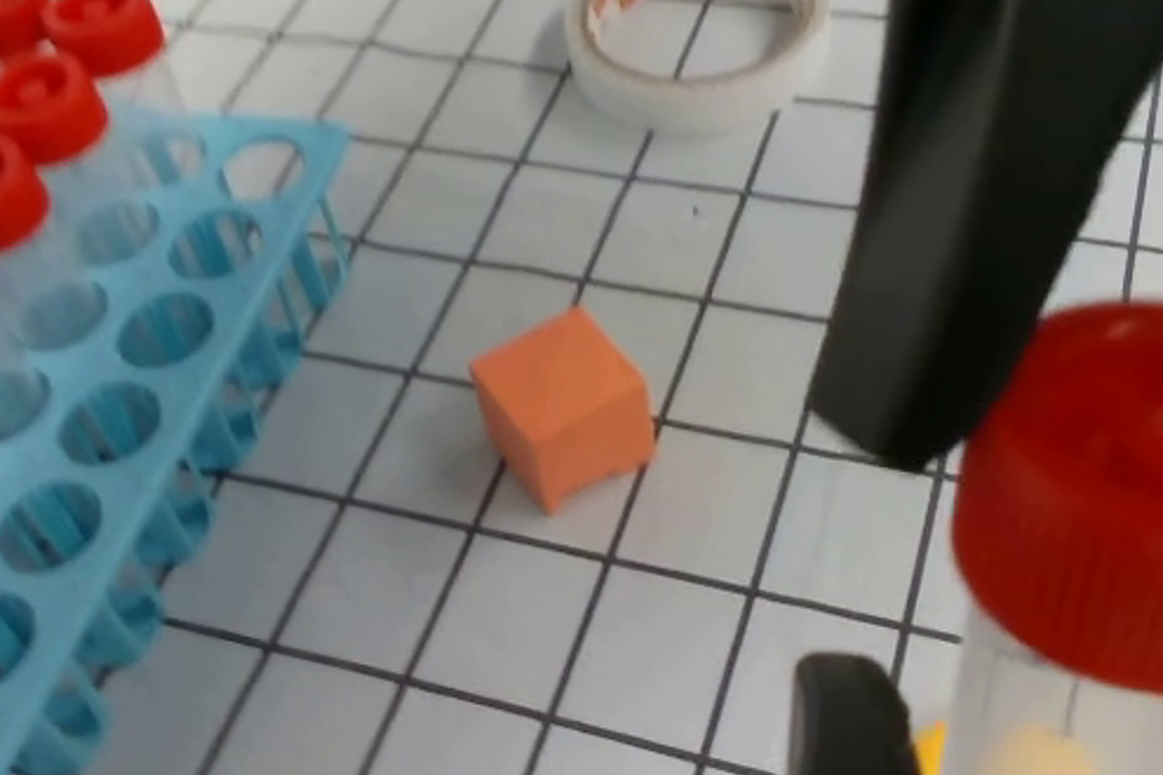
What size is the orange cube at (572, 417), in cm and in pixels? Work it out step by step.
Real size ≈ 4.6 cm
Opposite edges: (527, 332), (605, 479)
Size in the image = √((605 − 527)² + (479 − 332)²) = 166 px
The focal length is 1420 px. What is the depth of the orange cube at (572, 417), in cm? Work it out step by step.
Distance from the camera = focal length × real size ÷ size in the image = 1420 × 4.6 ÷ 166 = 39.3 cm
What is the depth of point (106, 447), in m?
0.382
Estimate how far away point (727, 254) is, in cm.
45.1
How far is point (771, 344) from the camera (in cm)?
42.5
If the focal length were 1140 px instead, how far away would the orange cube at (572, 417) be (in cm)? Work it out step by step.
Distance from the camera = focal length × real size ÷ size in the image = 1140 × 4.6 ÷ 166 = 31.6 cm
